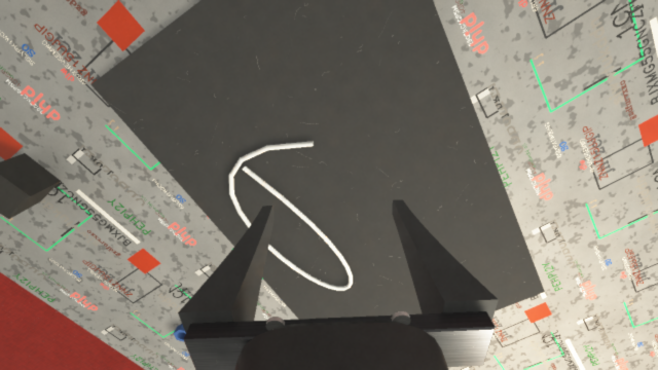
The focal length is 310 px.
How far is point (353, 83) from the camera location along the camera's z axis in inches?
10.06

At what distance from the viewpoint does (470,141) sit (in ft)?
0.91

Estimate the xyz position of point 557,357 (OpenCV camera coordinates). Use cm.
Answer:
(30.6, 23.0, 40.8)

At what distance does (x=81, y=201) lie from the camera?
30.4 cm

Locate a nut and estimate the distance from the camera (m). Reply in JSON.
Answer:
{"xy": [180, 333], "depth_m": 0.378}

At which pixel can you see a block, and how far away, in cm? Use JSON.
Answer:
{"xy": [23, 184], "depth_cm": 26.3}

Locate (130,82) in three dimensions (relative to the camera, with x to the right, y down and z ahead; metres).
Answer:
(-0.165, -0.085, 0.254)

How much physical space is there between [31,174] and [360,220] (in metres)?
0.30

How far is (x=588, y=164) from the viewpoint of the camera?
29.1 cm

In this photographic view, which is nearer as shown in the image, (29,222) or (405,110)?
(405,110)

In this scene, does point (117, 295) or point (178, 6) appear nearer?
point (178, 6)

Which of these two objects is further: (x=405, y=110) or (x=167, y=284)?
(x=167, y=284)

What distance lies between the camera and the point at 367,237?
32.1 centimetres

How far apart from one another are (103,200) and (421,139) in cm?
31.4

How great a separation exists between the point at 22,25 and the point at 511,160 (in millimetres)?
427

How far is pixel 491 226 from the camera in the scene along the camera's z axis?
0.32 metres

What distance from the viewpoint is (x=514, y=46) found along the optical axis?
0.25 m

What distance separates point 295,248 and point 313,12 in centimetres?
22.1

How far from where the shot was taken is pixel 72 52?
24.6 centimetres
